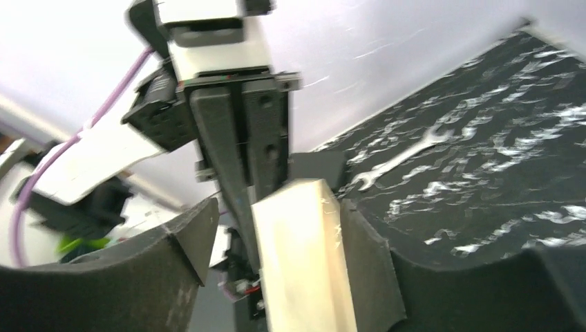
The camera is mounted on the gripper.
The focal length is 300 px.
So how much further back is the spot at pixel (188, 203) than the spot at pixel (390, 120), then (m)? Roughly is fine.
About 0.22 m
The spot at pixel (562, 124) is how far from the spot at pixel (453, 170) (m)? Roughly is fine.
About 0.19 m
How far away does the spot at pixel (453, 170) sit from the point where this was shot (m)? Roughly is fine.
About 0.57 m
